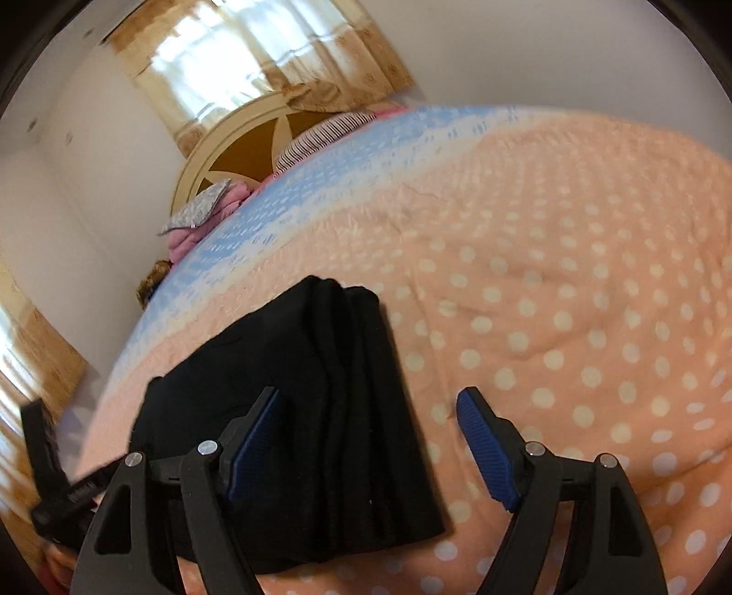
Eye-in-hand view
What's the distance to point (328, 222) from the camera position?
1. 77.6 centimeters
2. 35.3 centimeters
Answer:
2
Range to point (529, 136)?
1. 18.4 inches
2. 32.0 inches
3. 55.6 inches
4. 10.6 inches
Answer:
4
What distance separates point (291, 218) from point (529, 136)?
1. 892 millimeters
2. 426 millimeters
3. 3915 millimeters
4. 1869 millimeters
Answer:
2
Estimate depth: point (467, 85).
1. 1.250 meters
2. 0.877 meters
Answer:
1
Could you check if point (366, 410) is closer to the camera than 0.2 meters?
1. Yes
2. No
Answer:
1
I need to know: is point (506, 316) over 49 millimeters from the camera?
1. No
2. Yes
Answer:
2
